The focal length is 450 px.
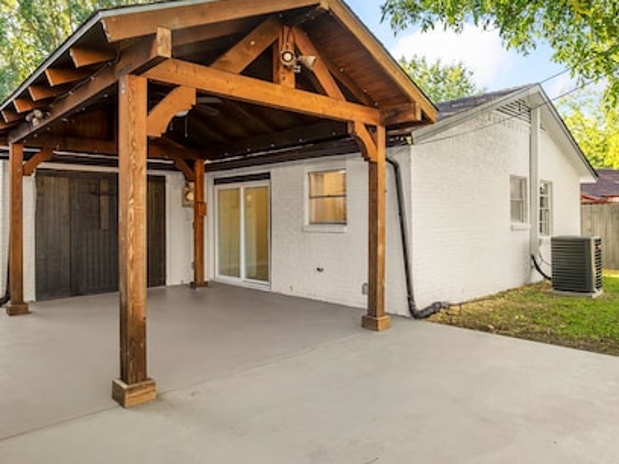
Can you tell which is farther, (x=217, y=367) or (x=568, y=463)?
(x=217, y=367)

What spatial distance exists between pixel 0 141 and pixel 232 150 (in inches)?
142

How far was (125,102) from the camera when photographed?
3.28 metres

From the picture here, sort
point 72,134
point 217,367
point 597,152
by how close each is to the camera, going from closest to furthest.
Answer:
point 217,367
point 72,134
point 597,152

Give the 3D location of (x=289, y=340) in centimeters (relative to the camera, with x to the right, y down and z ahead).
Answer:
(-24, 119, 504)

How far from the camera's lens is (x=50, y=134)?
6.41 meters

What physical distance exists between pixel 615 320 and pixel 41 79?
292 inches

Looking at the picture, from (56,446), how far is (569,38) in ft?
25.5

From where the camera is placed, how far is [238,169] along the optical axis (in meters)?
8.67

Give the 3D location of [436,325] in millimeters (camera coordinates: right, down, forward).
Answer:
(1580, 1168, 5868)

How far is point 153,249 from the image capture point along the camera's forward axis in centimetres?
879

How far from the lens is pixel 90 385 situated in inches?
142

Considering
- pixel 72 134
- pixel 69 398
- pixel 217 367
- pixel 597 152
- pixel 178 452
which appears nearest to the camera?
pixel 178 452

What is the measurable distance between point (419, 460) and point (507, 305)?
526 cm

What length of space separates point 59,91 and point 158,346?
9.53 ft

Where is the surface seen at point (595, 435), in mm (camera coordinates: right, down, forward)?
(1774, 1268, 3003)

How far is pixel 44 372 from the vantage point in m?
3.91

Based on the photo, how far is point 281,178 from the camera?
25.9ft

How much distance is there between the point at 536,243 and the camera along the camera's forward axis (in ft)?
30.7

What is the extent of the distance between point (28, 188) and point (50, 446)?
228 inches

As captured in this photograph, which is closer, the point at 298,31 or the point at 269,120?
the point at 298,31

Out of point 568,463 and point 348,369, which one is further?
point 348,369

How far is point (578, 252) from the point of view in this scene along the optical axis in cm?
809
